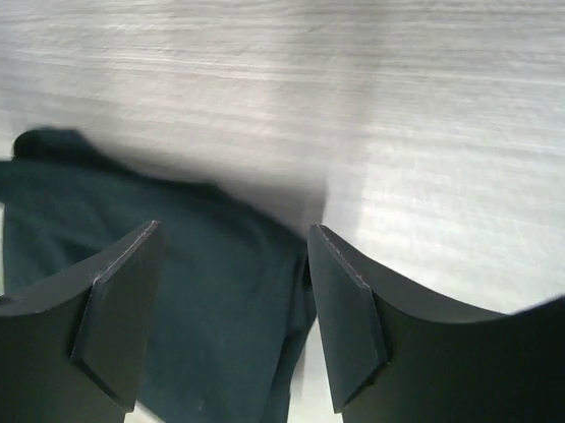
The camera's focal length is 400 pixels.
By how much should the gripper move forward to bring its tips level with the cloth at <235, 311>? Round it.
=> 1 in
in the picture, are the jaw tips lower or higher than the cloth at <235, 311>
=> higher
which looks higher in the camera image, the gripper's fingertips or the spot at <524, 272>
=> the gripper's fingertips
